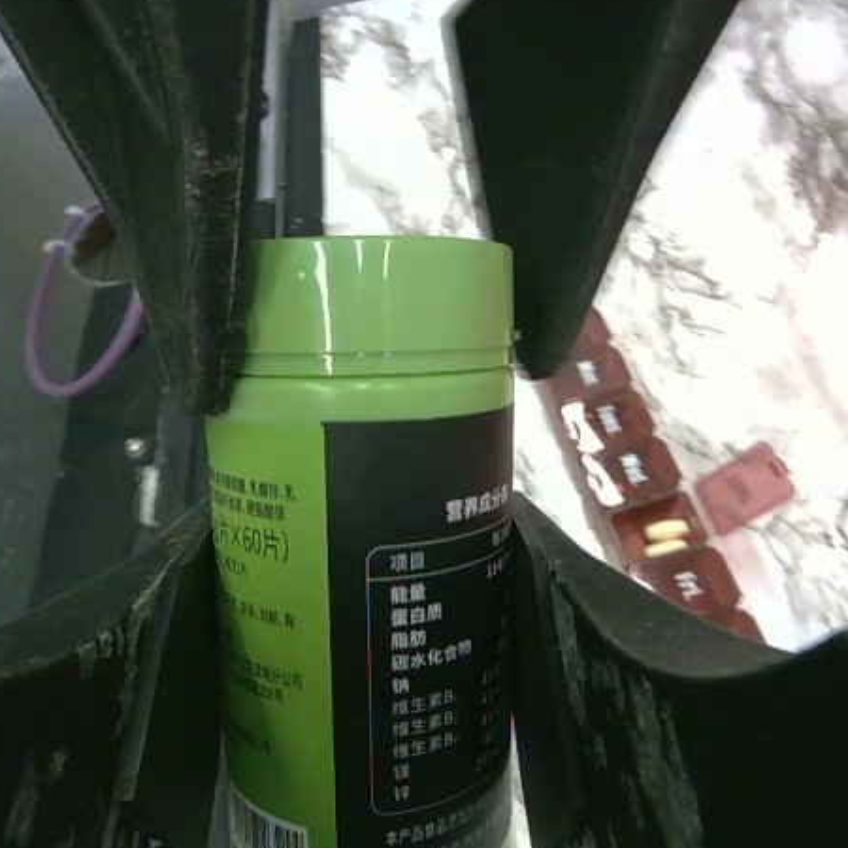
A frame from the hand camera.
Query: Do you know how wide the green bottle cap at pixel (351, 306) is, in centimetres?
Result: 1.7cm
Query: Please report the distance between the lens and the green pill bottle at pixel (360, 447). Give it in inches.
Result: 3.8in
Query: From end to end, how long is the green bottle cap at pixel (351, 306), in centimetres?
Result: 3.8cm
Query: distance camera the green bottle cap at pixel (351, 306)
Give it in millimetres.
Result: 94mm
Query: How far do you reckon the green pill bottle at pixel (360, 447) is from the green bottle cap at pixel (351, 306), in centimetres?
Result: 1.8cm
